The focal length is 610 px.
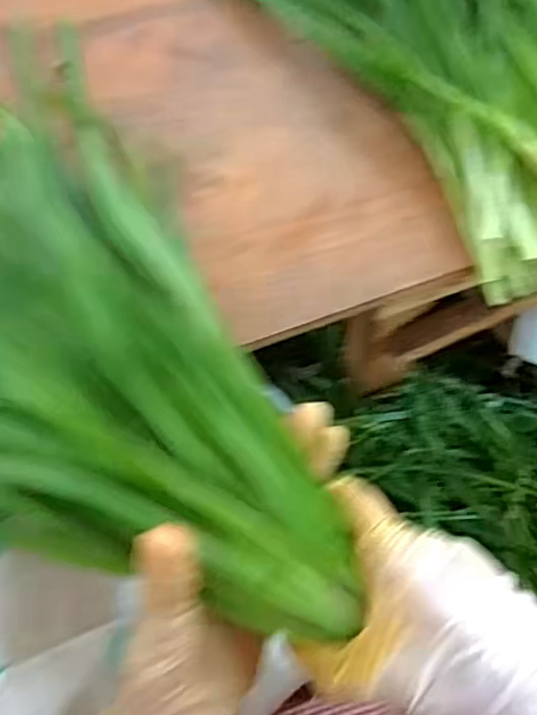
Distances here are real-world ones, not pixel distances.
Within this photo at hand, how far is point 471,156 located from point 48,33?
0.294m

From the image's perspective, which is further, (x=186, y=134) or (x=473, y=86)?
(x=186, y=134)

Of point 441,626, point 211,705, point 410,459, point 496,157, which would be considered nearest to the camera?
point 441,626

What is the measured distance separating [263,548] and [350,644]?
0.169ft

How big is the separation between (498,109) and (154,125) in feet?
0.690

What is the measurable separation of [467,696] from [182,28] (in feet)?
1.393

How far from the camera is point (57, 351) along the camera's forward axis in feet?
0.874

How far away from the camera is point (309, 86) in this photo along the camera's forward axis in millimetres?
403

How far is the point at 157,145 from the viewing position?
39.9cm

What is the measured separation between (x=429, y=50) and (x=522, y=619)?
32.7cm

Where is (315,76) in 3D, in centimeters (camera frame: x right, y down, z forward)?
(3.3, -17.9, 40.3)

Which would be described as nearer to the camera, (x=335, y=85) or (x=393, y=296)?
(x=393, y=296)

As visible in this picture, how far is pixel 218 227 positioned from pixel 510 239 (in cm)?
16.9

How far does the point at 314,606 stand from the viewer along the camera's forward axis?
0.782ft

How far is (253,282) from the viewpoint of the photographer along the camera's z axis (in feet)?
1.149

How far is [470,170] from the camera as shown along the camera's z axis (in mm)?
353

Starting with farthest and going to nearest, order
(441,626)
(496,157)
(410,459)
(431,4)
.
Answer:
(410,459) → (431,4) → (496,157) → (441,626)

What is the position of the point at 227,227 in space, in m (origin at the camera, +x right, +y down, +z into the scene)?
(-0.022, -0.076, 0.374)

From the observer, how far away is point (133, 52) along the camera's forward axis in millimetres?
425

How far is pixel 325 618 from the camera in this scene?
23.8 cm

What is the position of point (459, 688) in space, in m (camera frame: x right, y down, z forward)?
(0.070, 0.121, 0.210)

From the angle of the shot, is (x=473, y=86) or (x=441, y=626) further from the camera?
(x=473, y=86)

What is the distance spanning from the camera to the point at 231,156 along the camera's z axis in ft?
1.301
